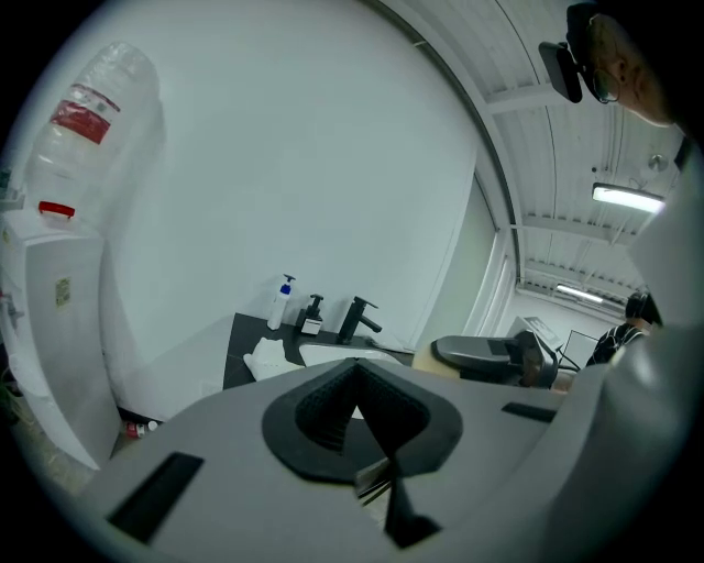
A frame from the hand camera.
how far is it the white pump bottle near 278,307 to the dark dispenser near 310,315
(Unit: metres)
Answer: 0.120 m.
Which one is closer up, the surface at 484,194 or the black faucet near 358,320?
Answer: The black faucet near 358,320.
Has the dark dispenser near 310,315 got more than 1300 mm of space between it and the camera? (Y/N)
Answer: N.
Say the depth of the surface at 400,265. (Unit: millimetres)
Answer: 800 mm.
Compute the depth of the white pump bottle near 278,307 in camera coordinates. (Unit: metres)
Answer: 0.472 m.
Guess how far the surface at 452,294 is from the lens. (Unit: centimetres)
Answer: 151.0 cm.
